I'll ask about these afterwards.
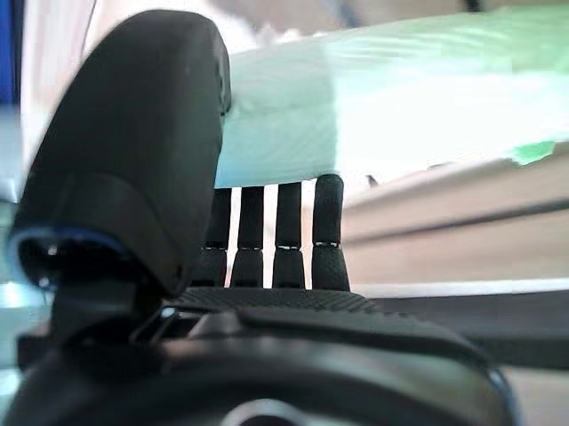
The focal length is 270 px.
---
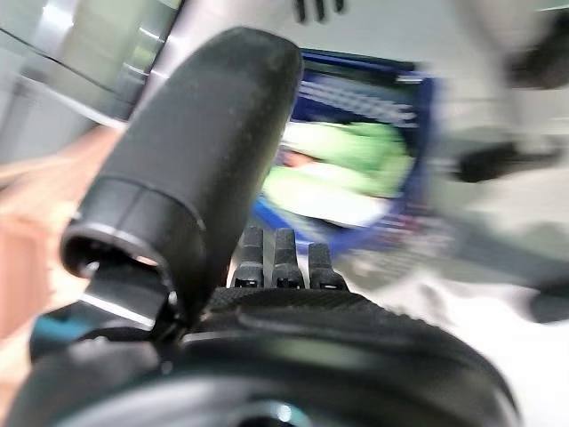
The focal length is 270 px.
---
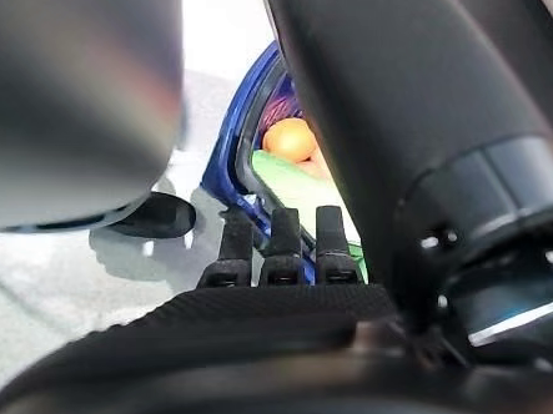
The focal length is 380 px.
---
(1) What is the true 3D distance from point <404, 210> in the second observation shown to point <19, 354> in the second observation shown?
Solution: about 22.3 in
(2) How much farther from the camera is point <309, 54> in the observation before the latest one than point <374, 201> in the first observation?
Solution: 6.6 in
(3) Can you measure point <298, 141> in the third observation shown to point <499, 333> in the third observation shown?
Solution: about 19.0 in
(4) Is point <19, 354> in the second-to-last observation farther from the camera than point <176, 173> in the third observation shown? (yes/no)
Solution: no
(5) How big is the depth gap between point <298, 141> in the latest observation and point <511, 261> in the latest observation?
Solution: about 18.4 in
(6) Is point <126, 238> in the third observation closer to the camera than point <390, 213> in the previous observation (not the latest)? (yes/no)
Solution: no
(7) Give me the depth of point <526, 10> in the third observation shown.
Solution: about 15.0 in
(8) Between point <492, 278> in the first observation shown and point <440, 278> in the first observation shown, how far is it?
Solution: about 1.6 in
